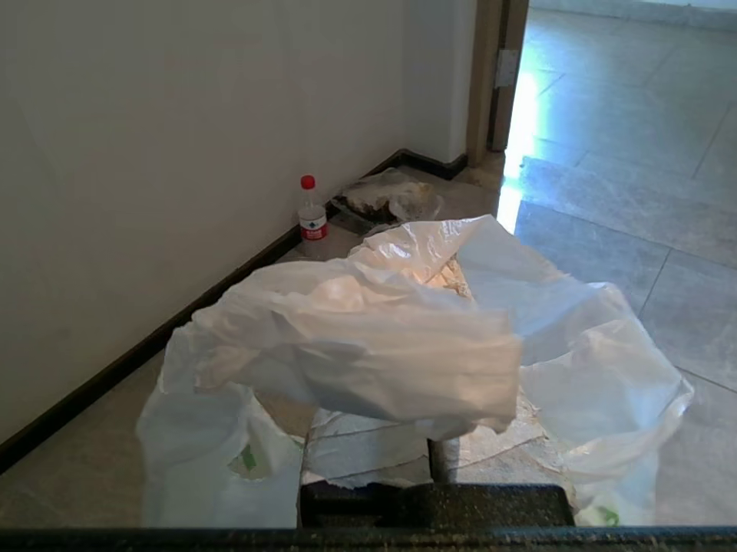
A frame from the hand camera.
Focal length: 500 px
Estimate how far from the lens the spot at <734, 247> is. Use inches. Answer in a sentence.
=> The camera is separated from the spot at <734, 247> by 47.3 in.
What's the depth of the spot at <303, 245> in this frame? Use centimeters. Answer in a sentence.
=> In camera coordinates, the spot at <303, 245> has a depth of 128.6 cm.
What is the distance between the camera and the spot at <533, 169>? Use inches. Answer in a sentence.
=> The spot at <533, 169> has a depth from the camera of 59.7 in.
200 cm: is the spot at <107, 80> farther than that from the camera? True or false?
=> false
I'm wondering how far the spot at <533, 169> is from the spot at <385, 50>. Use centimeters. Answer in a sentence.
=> The estimated distance from the spot at <533, 169> to the spot at <385, 50> is 57.6 cm.
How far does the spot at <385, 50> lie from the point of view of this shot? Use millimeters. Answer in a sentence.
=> Looking through the camera, the spot at <385, 50> is about 1295 mm away.
